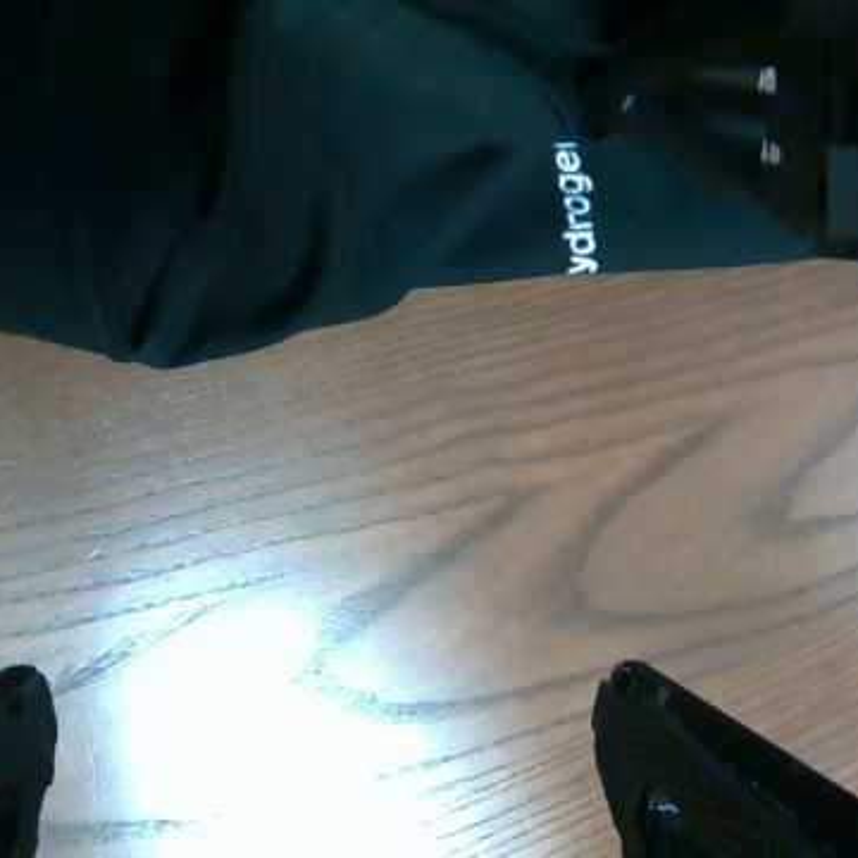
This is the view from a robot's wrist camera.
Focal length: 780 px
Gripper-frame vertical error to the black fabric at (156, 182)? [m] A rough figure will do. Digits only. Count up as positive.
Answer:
0.04
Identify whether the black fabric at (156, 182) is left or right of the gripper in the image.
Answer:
left
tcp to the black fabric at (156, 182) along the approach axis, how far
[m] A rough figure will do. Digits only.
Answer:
0.15
